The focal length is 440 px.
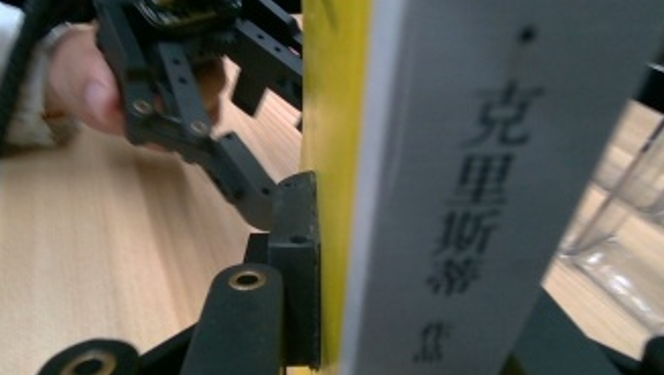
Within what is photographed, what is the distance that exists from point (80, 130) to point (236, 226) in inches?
6.28

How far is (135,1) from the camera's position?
0.183 metres

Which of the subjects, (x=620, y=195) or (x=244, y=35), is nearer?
(x=244, y=35)

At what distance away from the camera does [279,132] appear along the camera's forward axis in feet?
1.168

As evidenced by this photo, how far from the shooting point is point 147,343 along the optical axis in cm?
20.0

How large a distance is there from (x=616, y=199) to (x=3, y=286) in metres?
0.330

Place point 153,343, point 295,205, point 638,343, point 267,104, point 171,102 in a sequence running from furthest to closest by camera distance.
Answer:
point 267,104
point 638,343
point 153,343
point 171,102
point 295,205

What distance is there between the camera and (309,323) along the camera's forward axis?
8.0 centimetres

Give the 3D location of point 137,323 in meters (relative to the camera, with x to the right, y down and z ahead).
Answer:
(-0.093, 0.065, 0.207)

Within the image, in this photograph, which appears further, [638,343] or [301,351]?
[638,343]

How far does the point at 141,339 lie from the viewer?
20.1cm

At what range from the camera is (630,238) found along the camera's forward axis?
1.006ft

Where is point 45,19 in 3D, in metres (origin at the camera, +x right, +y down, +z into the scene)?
(-0.167, -0.098, 0.246)

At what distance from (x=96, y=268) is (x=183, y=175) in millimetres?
90

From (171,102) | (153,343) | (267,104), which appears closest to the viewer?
(171,102)

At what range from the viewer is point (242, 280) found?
2.87 inches

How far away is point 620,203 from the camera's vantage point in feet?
0.852

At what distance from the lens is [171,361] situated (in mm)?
66

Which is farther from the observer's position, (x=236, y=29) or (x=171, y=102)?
(x=236, y=29)

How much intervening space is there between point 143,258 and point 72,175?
0.095m

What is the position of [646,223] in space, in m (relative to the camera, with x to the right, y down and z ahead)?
(0.223, 0.026, 0.322)

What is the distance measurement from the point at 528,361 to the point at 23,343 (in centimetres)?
21.6

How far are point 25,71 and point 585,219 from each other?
38.1cm
